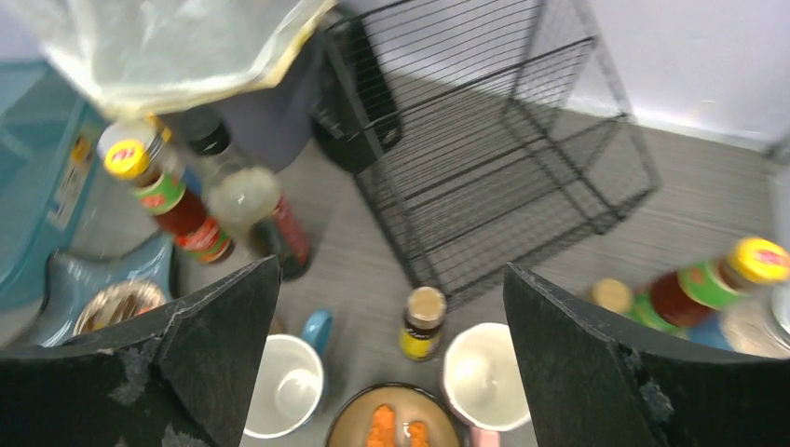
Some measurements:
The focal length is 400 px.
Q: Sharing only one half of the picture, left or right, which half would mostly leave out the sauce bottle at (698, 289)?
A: Left.
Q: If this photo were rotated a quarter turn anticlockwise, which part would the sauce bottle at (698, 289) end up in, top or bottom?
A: Top.
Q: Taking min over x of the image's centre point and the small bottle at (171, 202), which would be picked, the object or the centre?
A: The object.
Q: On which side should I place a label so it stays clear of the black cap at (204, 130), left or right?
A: Right.
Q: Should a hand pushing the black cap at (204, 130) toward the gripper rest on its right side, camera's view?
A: No.
